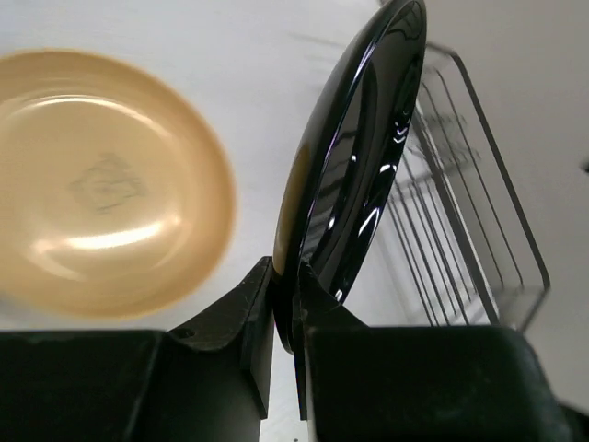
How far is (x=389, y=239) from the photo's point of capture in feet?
1.671

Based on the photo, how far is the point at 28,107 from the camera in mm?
245

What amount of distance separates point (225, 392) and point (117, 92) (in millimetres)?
297

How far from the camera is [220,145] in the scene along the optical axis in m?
0.321

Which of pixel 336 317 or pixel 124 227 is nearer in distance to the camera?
pixel 336 317

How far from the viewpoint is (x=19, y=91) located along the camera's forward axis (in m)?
0.241

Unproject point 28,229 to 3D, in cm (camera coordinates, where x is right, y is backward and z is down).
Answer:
(-17.2, -22.9, 0.2)

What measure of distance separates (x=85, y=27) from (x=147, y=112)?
8.6 centimetres

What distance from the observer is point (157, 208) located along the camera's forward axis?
0.291 m

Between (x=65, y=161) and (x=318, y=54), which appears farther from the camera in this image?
(x=318, y=54)

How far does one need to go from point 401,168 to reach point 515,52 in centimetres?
30.2

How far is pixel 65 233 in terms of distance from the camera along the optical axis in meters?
0.243

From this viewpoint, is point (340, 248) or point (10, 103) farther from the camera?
point (10, 103)

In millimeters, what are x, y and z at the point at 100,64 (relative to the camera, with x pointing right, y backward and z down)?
(-149, -271, -123)

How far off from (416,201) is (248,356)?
0.565 m

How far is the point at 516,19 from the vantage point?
2.018ft

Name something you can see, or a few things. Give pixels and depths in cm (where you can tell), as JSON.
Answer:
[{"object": "tan plate", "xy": [101, 184], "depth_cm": 26.7}, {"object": "black plate", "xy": [360, 166]}]

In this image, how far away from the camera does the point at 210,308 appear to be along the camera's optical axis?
0.093 meters
